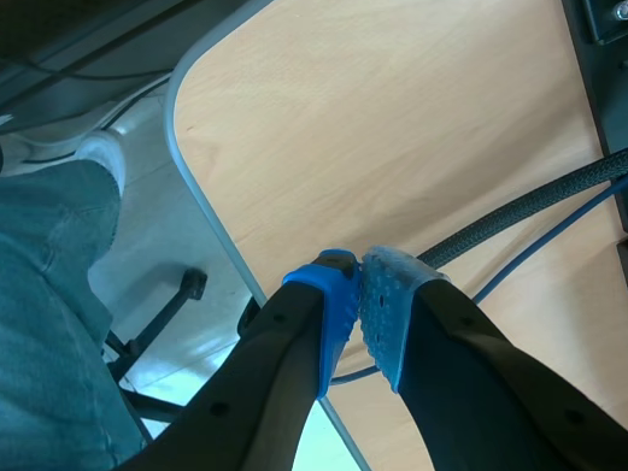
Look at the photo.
What is the true 3D distance from the spot at pixel (322, 168) to the wooden desk at pixel (409, 110)? 6.2 cm
Where along the depth axis is the wooden desk at pixel (409, 110), counting from the camera? 28.3 cm
What's the range from the camera to the spot at pixel (528, 94)? 28.3 cm
What's the depth of the spot at pixel (42, 321) in this frame? 57.0 cm
